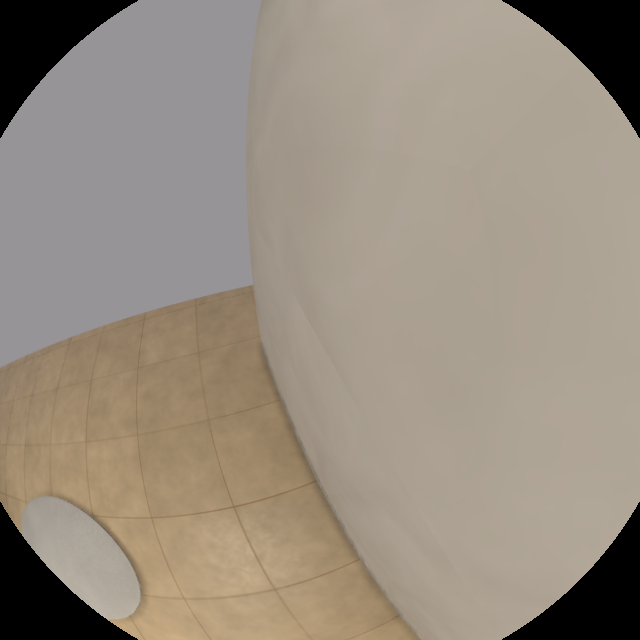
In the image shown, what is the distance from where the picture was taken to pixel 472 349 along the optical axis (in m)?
0.119

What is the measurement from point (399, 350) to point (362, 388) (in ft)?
0.344

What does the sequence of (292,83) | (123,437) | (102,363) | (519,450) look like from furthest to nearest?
(102,363) → (123,437) → (292,83) → (519,450)

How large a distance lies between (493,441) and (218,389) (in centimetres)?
134.8

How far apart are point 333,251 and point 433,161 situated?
167mm

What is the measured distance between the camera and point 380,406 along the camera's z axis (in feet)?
0.793

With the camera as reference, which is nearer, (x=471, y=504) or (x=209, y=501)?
(x=471, y=504)

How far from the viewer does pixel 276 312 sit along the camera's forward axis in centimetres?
68.8

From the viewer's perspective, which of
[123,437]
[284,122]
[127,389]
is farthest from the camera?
[127,389]

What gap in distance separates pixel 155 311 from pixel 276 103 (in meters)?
1.873

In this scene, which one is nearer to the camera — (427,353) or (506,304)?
(506,304)

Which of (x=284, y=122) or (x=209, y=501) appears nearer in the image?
(x=284, y=122)

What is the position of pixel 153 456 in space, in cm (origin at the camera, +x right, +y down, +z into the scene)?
(-92.2, 75.6, 81.4)

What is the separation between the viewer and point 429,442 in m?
0.170

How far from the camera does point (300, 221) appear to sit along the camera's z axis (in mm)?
331

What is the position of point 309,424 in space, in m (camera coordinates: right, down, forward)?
(-0.034, 0.341, 0.668)

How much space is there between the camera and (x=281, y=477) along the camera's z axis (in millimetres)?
894

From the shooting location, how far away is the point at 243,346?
1.432 metres

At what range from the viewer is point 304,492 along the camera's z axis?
2.791ft

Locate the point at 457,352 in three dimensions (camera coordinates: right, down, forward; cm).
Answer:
(9.4, 2.2, 13.1)

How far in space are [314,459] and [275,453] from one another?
0.293 metres

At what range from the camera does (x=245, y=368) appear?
4.321 ft

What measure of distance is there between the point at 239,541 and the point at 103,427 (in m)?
1.091
